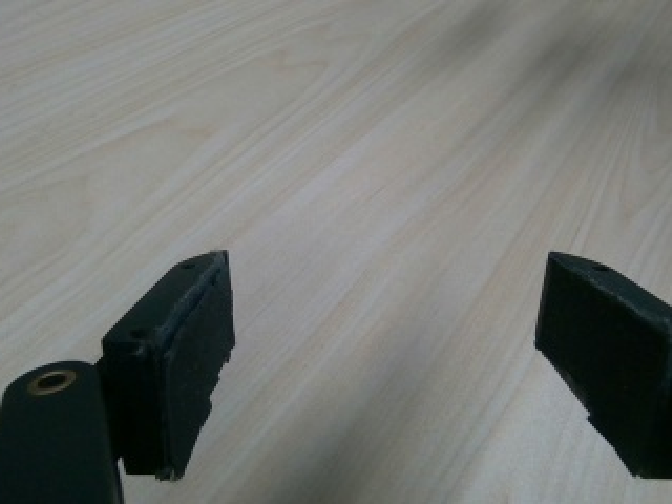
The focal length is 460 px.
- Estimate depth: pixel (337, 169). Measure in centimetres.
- Looks like 20.0 centimetres.
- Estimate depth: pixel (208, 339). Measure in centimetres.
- Looks like 8.2 centimetres.
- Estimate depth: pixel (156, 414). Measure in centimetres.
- Looks like 6.6 centimetres.
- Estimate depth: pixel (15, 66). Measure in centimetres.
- Looks like 20.9 centimetres.
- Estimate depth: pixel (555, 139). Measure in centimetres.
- Looks like 23.2 centimetres.
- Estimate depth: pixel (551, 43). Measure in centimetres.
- Looks like 28.7 centimetres.
